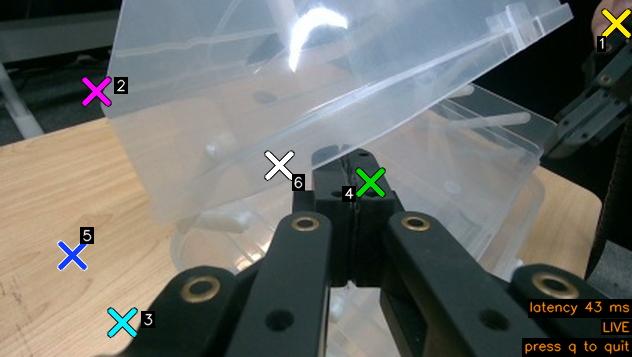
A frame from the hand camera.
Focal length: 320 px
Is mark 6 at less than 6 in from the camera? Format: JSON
{"value": true}
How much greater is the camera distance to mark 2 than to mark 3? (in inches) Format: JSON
{"value_in": 54.1}
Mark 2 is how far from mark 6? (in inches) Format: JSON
{"value_in": 76.2}
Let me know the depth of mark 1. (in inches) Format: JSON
{"value_in": 8.1}
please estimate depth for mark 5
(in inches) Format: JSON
{"value_in": 11.9}
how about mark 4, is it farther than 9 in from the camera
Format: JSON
{"value": false}
